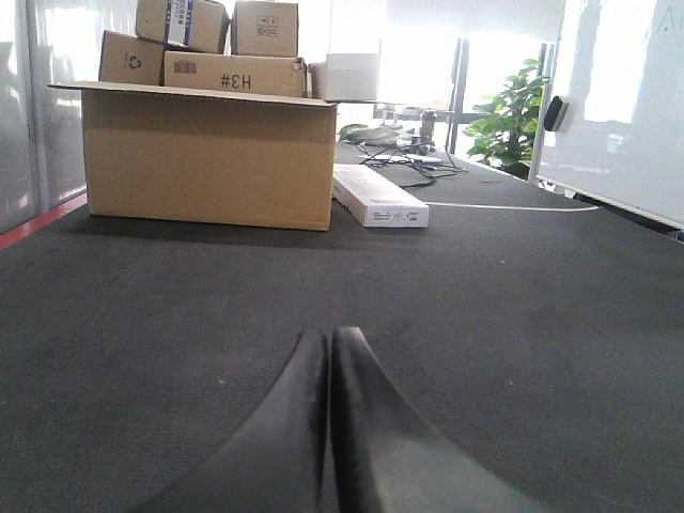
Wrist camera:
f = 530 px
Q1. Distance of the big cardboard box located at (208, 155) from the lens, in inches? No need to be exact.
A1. 37 in.

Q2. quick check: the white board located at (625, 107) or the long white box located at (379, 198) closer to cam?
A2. The long white box.

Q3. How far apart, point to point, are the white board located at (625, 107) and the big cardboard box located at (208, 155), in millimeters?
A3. 1106 mm.

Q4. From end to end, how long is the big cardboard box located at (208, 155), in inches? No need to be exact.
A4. 17 in.

